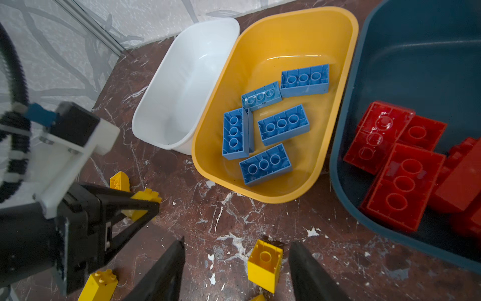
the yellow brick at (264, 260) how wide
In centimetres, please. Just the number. 3.5
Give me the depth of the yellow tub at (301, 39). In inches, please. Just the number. 10.3
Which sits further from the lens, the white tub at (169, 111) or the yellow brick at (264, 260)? white tub
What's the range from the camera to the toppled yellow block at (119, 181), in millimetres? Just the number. 345
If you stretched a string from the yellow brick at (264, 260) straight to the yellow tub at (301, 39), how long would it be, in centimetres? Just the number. 29.3
